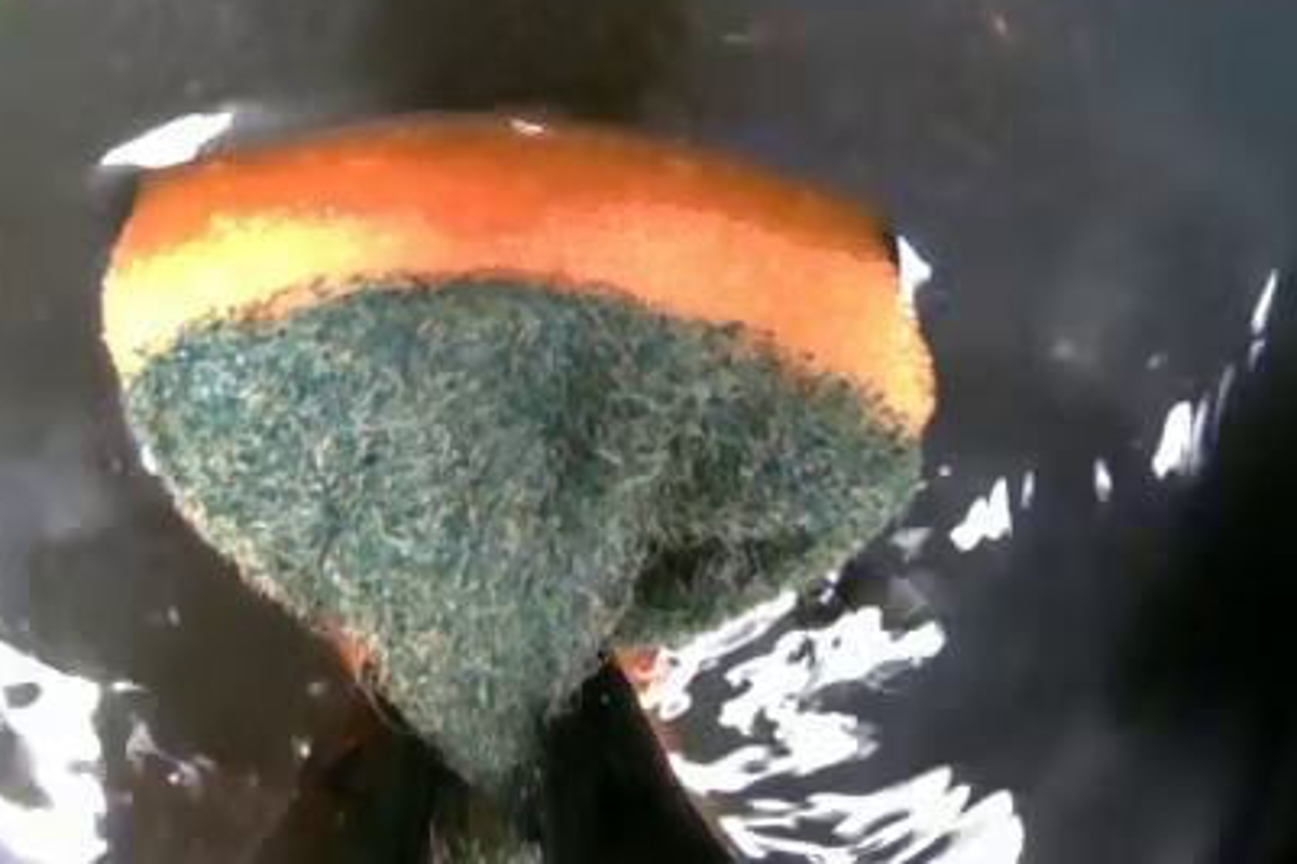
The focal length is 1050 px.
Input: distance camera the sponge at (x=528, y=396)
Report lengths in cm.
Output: 7.3 centimetres.
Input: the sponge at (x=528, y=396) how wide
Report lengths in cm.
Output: 4.9 centimetres.
